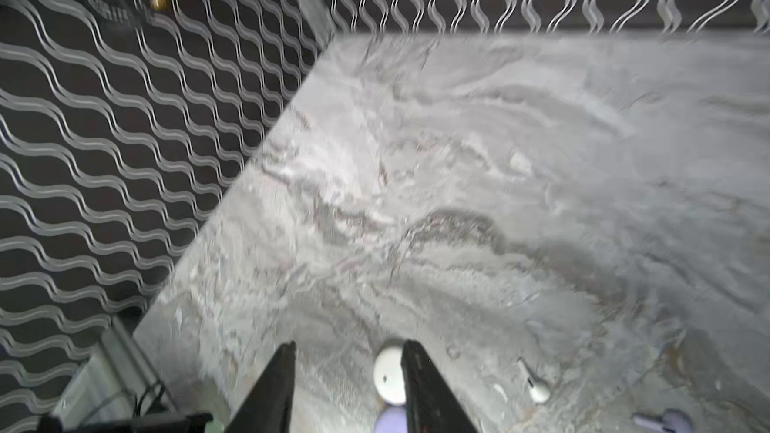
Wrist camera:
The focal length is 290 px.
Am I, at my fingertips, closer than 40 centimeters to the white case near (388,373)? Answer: yes
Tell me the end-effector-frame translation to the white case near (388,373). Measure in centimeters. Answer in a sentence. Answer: Move the gripper 4.5 centimeters right, 21.0 centimeters down and 13.2 centimeters forward.
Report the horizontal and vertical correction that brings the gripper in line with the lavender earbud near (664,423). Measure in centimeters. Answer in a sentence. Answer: Translate 25.5 centimeters right and 17.1 centimeters down.
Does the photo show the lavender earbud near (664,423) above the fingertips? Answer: No.
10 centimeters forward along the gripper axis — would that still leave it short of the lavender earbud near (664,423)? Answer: no
